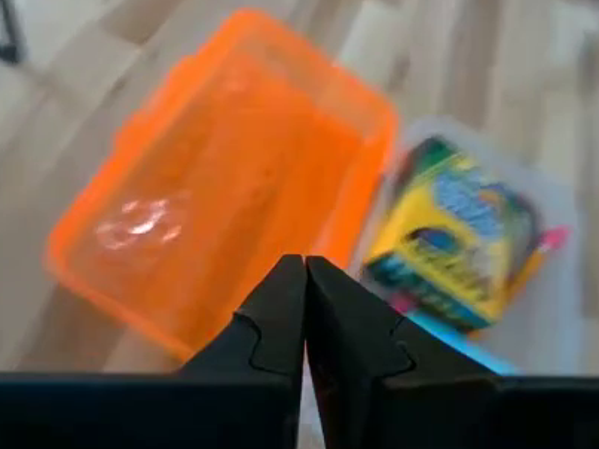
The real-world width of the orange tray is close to 0.151 m.
